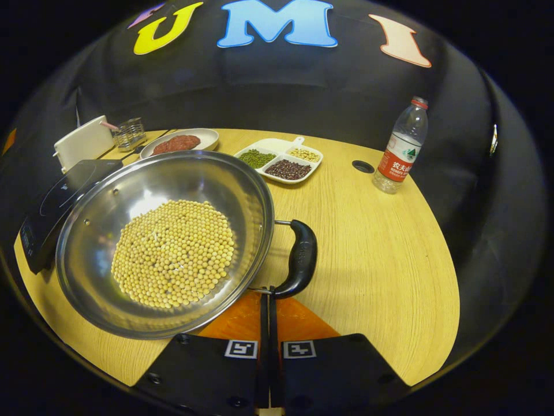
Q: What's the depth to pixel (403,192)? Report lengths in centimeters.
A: around 34.2 centimeters
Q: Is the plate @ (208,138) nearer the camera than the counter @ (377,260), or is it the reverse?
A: the counter
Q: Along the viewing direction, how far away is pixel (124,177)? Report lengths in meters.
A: around 0.217 meters
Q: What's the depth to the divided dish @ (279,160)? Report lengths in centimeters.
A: around 36.9 centimeters
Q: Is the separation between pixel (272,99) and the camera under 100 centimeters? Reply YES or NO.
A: YES
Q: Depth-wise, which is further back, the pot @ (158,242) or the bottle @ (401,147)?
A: the bottle
